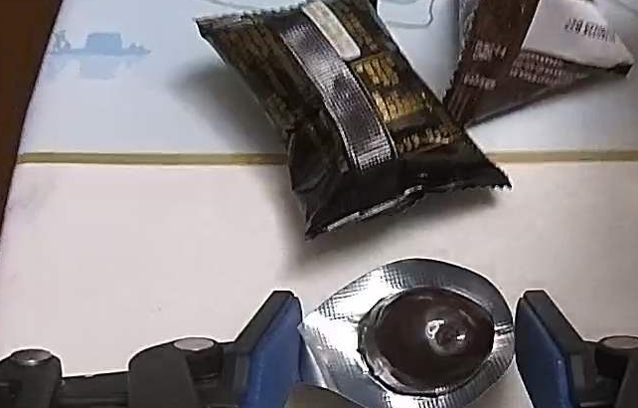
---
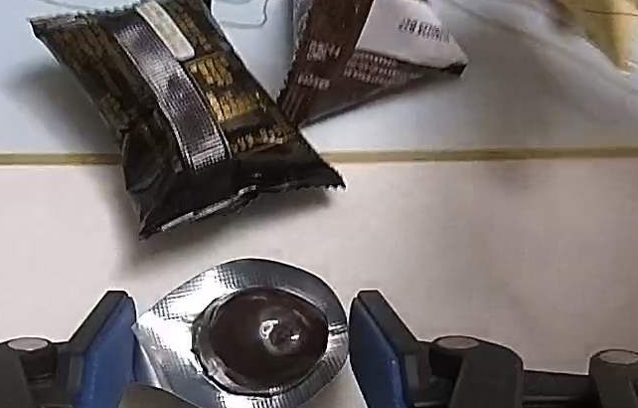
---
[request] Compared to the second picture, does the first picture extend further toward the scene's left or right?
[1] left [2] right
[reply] 1
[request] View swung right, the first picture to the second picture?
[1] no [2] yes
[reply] 2
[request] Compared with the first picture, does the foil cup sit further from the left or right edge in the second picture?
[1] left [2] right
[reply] 2
